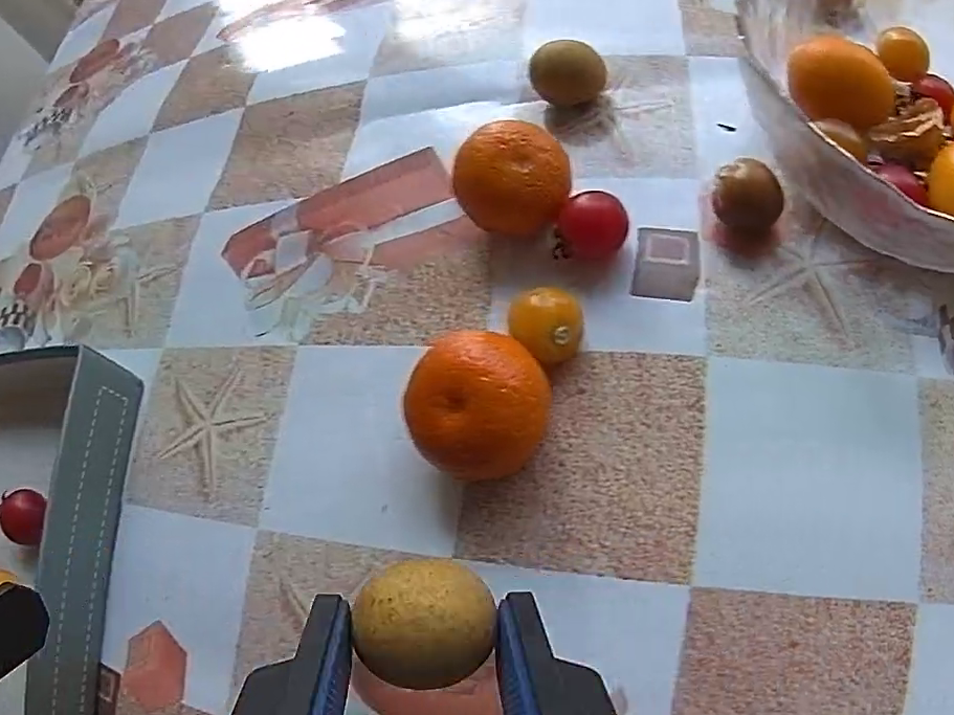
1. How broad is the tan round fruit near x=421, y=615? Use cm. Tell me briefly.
The tan round fruit near x=421, y=615 measures 2.5 cm across.
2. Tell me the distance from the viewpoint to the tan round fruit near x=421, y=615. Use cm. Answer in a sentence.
The distance between the lens and the tan round fruit near x=421, y=615 is 10.9 cm.
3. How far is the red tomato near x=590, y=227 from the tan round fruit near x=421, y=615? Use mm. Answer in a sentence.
The direct distance between the red tomato near x=590, y=227 and the tan round fruit near x=421, y=615 works out to 121 mm.
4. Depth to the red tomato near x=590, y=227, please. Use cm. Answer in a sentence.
The red tomato near x=590, y=227 has a depth from the camera of 17.0 cm.
